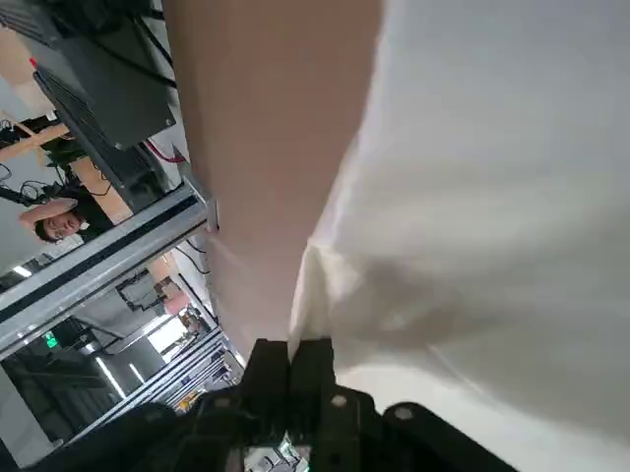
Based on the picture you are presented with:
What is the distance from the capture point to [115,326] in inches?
137.87

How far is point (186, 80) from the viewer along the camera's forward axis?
242 mm

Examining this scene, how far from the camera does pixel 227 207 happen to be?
34.3 cm

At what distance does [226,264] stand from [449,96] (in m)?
0.449

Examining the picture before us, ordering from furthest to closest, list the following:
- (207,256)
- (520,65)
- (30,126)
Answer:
1. (30,126)
2. (207,256)
3. (520,65)

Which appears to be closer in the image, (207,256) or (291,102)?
(291,102)

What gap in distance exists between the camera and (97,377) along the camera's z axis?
381.4 cm

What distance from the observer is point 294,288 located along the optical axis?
0.328m

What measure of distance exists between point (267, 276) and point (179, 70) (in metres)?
0.206

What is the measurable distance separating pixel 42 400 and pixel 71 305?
4290 mm

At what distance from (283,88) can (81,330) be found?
4.297 m

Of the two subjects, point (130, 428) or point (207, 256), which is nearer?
point (130, 428)

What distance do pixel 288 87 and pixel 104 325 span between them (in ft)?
12.835

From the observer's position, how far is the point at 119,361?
3.700m

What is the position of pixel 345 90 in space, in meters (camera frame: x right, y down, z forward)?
(0.009, -0.052, 0.133)

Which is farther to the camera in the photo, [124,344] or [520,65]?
[124,344]

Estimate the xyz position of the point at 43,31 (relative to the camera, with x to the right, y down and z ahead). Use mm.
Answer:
(-176, -134, 243)

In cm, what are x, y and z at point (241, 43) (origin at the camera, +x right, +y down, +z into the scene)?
(-3.3, -8.6, 16.6)

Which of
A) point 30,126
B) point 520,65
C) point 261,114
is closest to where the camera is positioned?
point 520,65

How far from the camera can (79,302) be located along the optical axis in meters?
0.351

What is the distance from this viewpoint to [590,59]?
0.073 m

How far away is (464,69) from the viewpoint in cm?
9.5

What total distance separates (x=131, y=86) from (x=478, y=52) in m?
0.270
